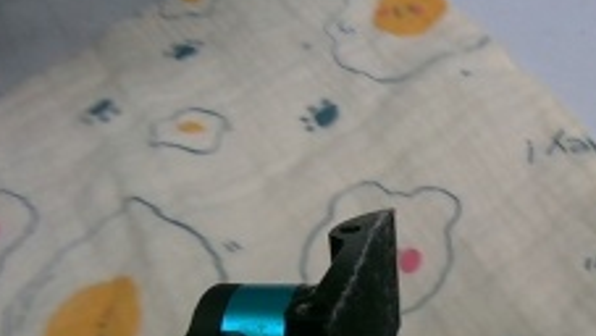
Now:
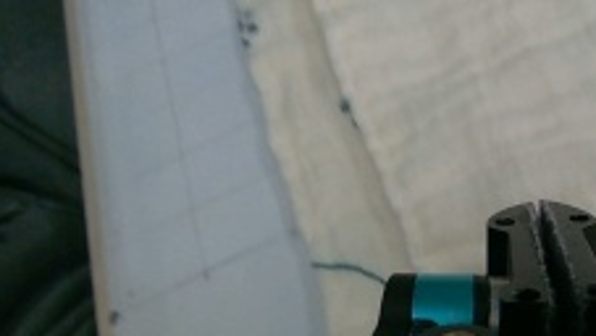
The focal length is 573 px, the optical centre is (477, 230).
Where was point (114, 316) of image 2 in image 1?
out of view
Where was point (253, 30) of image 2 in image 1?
out of view
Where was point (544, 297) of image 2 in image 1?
on the gripper
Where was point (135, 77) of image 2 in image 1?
out of view
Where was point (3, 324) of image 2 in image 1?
out of view
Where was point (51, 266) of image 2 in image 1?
out of view
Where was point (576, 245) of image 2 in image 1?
on the gripper
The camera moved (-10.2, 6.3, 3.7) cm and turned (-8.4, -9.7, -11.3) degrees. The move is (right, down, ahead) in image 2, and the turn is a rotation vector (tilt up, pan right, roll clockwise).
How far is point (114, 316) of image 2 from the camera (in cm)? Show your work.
Same point in image 1: out of view, so can't triangulate
Estimated depth: about 14.0 cm
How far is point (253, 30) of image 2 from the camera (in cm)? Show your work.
Same point in image 1: out of view, so can't triangulate
Estimated depth: about 17.6 cm
